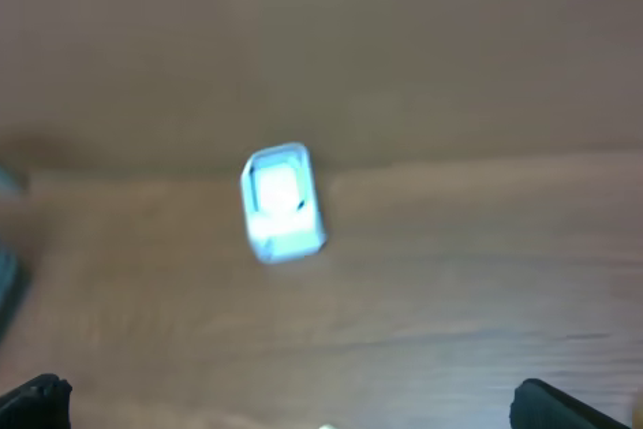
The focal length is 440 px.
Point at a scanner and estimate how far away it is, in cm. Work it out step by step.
Pixel: (281, 200)
Edges: (269, 148), (291, 258)
Apparent size = sqrt((291 - 269)**2 + (258 - 148)**2) = 112 px
True size ~ 15.1 cm
Distance = focal length * true size / apparent size = 440 * 15.1 / 112 = 59.3 cm
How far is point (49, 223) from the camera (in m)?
0.804
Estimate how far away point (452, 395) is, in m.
0.452
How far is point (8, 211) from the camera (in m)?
0.863
